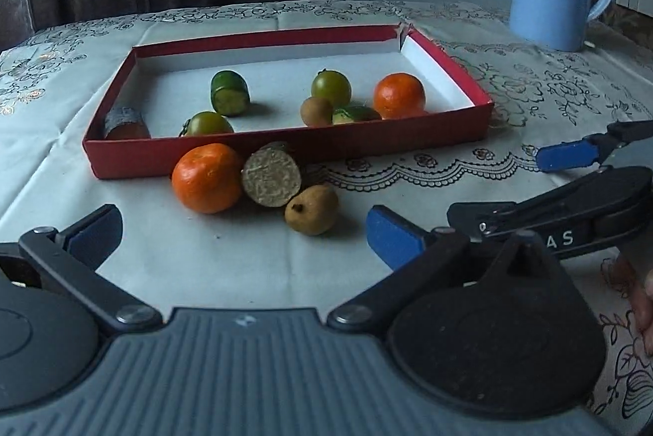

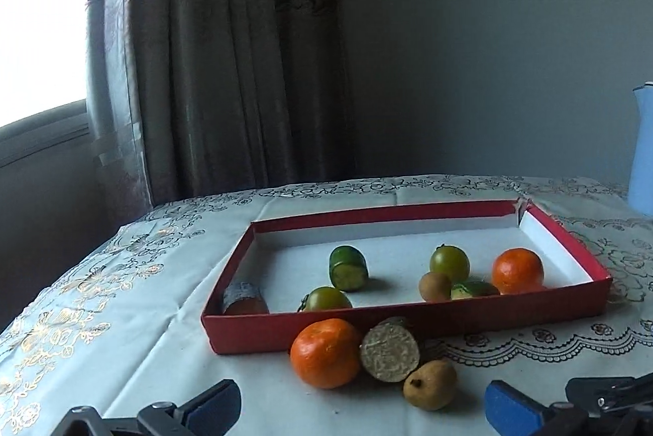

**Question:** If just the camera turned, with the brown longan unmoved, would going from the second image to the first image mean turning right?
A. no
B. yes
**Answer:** B. yes

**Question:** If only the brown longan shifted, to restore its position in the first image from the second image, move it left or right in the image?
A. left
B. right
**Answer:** A. left

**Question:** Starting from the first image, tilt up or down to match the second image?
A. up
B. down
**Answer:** A. up

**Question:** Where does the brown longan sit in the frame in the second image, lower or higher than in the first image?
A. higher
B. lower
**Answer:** B. lower

